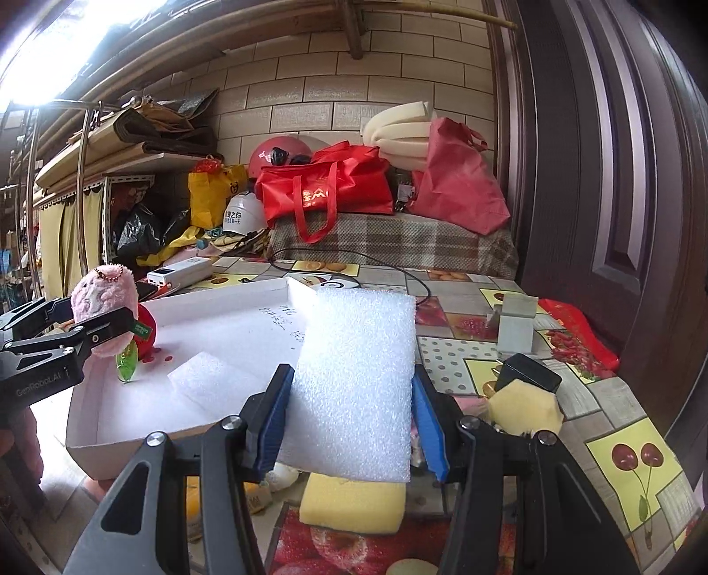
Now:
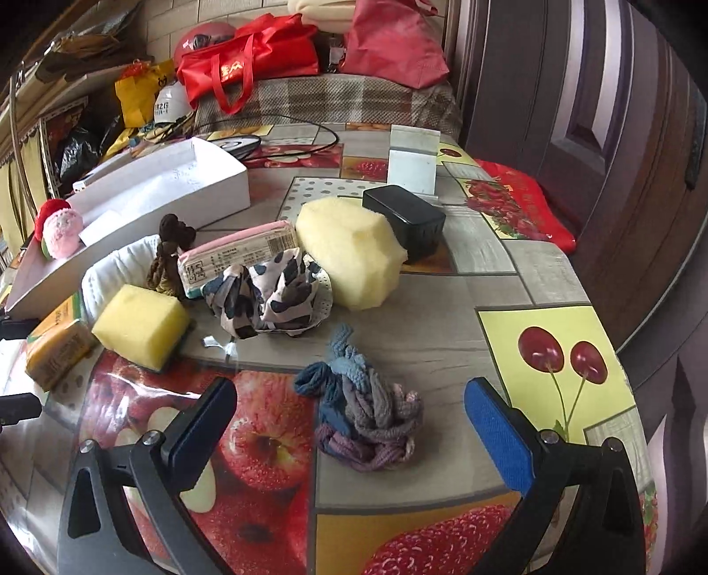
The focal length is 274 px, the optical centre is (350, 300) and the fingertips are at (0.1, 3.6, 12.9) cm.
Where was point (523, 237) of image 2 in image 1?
[598, 378]
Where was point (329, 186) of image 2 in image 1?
[451, 348]
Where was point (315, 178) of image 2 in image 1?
[435, 338]
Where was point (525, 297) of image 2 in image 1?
[609, 425]
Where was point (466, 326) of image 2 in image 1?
[582, 455]
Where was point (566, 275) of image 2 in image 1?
[629, 400]
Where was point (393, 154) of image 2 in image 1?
[502, 319]
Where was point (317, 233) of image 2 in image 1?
[515, 410]
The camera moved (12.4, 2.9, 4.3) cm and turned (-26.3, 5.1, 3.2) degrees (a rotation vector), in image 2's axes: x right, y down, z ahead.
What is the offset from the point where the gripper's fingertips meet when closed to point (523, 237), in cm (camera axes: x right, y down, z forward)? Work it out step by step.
In image 1: (598, 378)
Lens distortion: too large to triangulate
Depth ≈ 22.9 cm
Right of the camera ≈ 17.3 cm
Down from the camera ≈ -6.3 cm
Offset = (right, down, depth) - fingertips = (17.3, -6.3, 22.9) - (0.1, 3.6, 12.9) = (17.2, -9.9, 10.0) cm
If I closed now, would that point be between the fingertips? no
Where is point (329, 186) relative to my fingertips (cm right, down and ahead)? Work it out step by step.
In image 1: (451, 348)
Lens distortion: too large to triangulate
Depth ≈ 29.4 cm
Right of the camera ≈ -2.4 cm
Down from the camera ≈ -13.0 cm
Offset = (right, down, depth) - fingertips = (-2.4, -13.0, 29.4) - (0.1, 3.6, 12.9) = (-2.5, -16.6, 16.5) cm
If I closed now, would that point be between the fingertips? no
